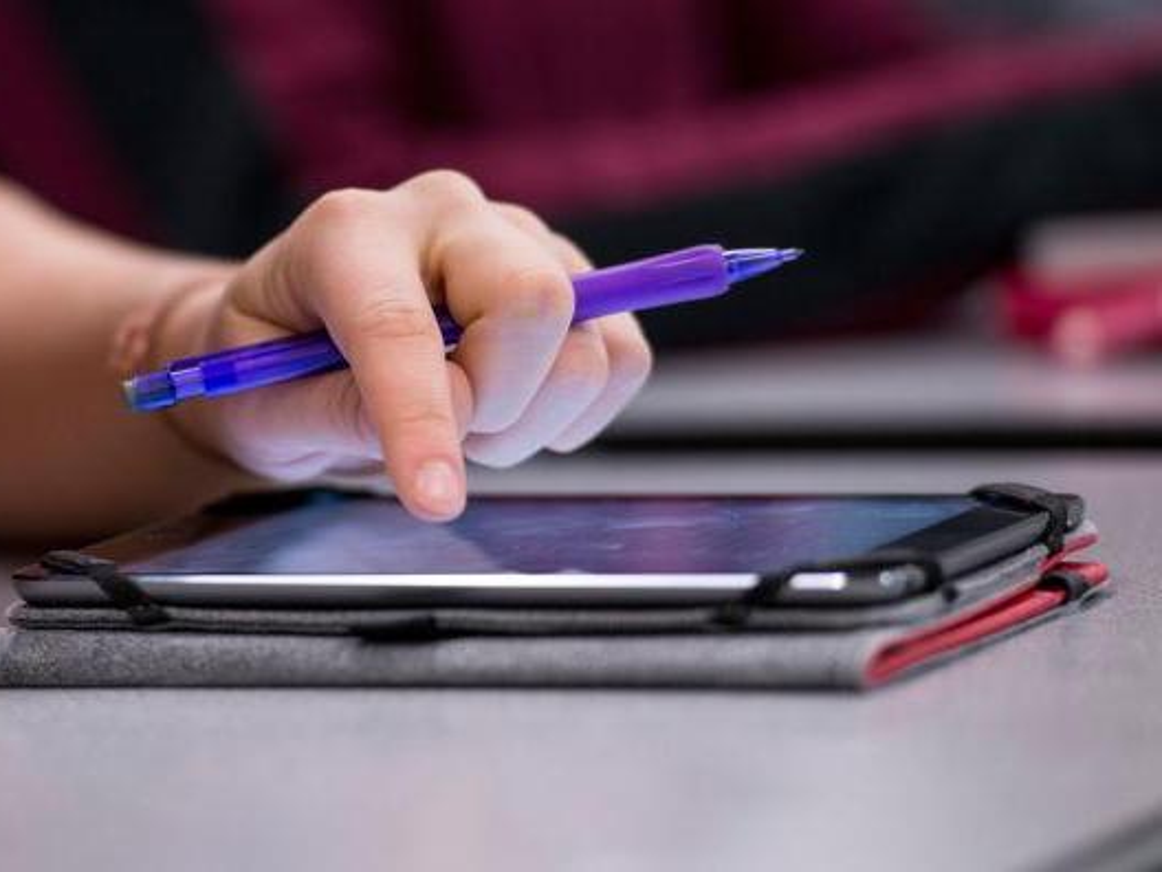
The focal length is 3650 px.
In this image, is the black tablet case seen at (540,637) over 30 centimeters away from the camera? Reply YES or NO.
YES
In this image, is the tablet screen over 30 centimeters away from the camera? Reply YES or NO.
YES
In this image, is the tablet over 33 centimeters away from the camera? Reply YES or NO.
YES
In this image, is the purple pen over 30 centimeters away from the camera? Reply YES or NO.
YES
